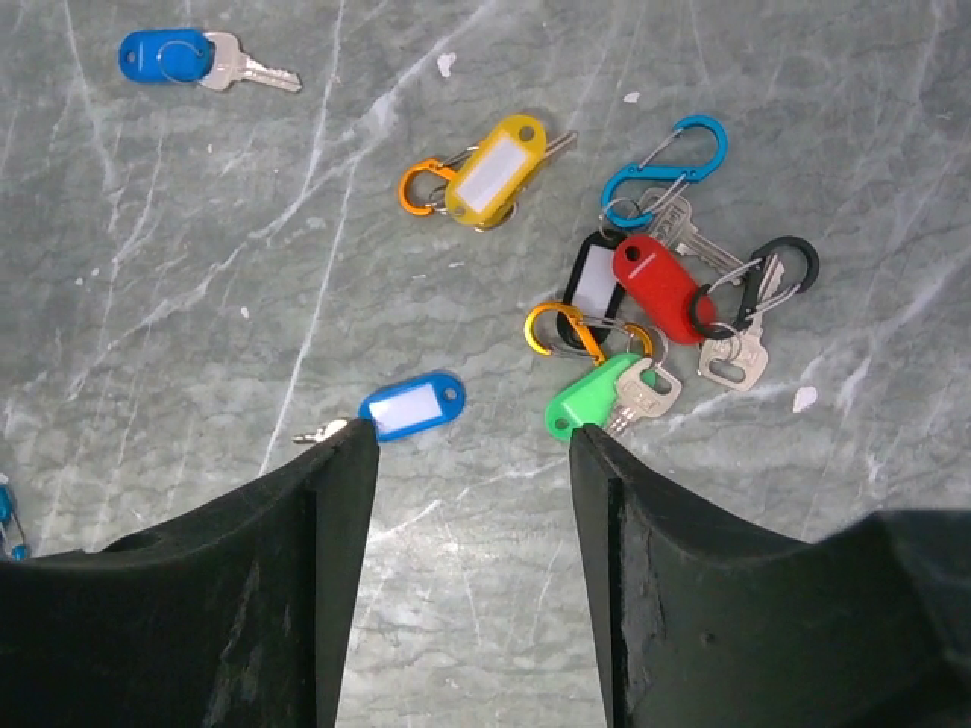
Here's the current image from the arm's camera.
1. Suppose a hand passes sideways just in front of the lens, blocking the green key tag at pixel (x=584, y=402) earlier than the blue-tagged key at pixel (x=153, y=56). From which side, left or right, did it enter? Format: JSON
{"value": "right"}
2. If the green key tag at pixel (x=584, y=402) and the blue-tagged key at pixel (x=153, y=56) are sorted by x with reverse=True, which ends up last, the blue-tagged key at pixel (x=153, y=56) or the green key tag at pixel (x=584, y=402)? Format: JSON
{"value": "the blue-tagged key"}
